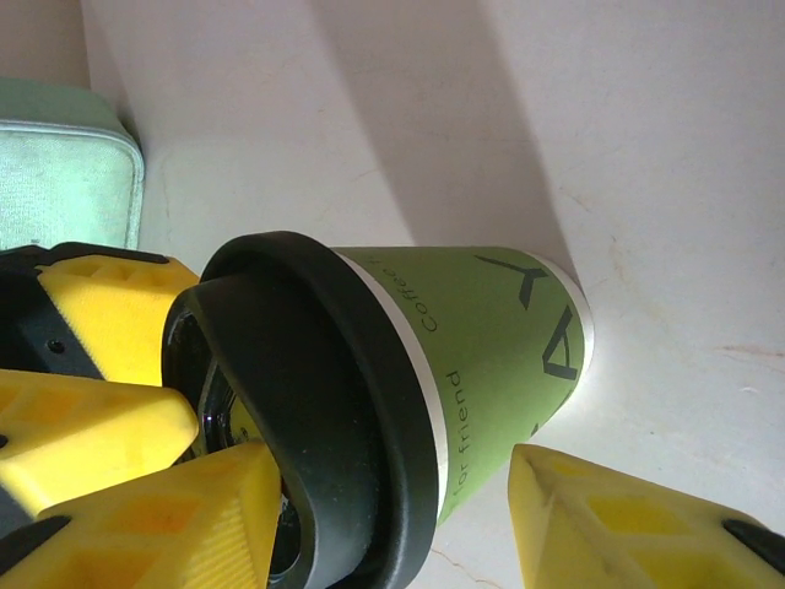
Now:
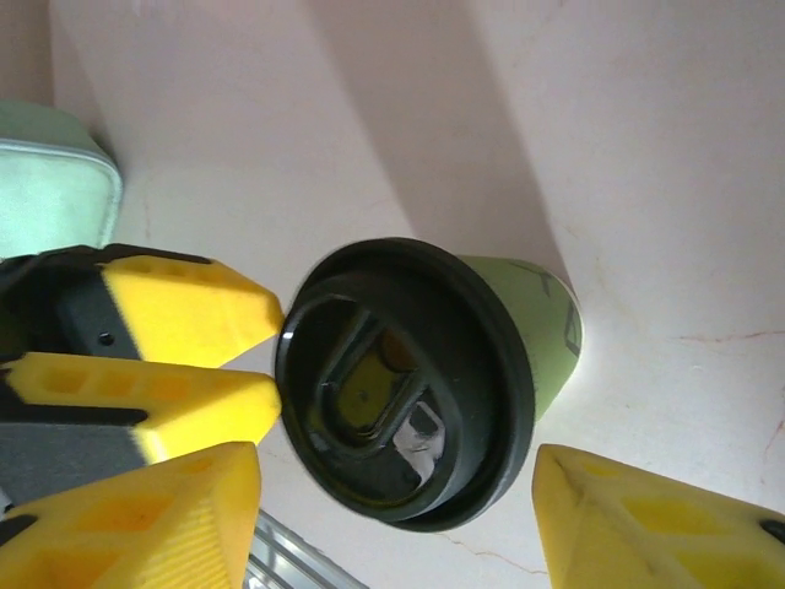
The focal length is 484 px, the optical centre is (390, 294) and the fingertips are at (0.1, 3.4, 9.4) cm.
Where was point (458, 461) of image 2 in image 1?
[316, 555]
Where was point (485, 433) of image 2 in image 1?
[364, 516]
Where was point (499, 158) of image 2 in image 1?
[493, 111]
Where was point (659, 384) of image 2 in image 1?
[694, 407]
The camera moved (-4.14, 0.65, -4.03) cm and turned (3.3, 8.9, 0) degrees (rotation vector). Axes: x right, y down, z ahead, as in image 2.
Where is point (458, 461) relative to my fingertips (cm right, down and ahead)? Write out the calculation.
Match in image 1: (316, 555)
Lens distortion: small
Without the rotation = (316, 555) rotated by (-3.3, -8.9, 0) degrees = (232, 603)
Parallax in x = 232 − 458 = -226 px
Pixels from centre = 232 − 390 = -158 px
Depth = (focal length × move right − pixels from centre × move ahead) ÷ parallax = (484 × (-4.14) − (-158) × (-4.03)) ÷ (-226) = (-2003.76 − 636.74) ÷ (-226) = -2640.5 ÷ (-226) = 11.7 cm
Right of the camera = (x − centre x) × depth ÷ focal length = (458 − 390) × 11.7 ÷ 484 = 1.6 cm
Down from the camera = (y − centre y) × depth ÷ focal length = (461 − 294) × 11.7 ÷ 484 = 4.0 cm
From the fingertips = (right, down, depth) − fingertips = (1.6, 4.0, 11.7) − (0.1, 3.4, 9.4) = (1.5, 0.6, 2.3) cm
Is that point where the fingertips would close? no
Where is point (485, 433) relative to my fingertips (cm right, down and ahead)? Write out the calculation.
Match in image 1: (364, 516)
Lens distortion: small
Without the rotation = (364, 516) rotated by (-3.3, -8.9, 0) degrees = (285, 556)
Parallax in x = 285 − 485 = -200 px
Pixels from centre = 285 − 390 = -105 px
Depth = (focal length × move right − pixels from centre × move ahead) ÷ parallax = (484 × (-4.14) − (-105) × (-4.03)) ÷ (-200) = (-2003.76 − 423.15) ÷ (-200) = -2426.91 ÷ (-200) = 12.1 cm
Right of the camera = (x − centre x) × depth ÷ focal length = (485 − 390) × 12.1 ÷ 484 = 2.4 cm
Down from the camera = (y − centre y) × depth ÷ focal length = (433 − 294) × 12.1 ÷ 484 = 3.5 cm
From the fingertips = (right, down, depth) − fingertips = (2.4, 3.5, 12.1) − (0.1, 3.4, 9.4) = (2.3, 0.1, 2.7) cm
Is that point where the fingertips would close? no
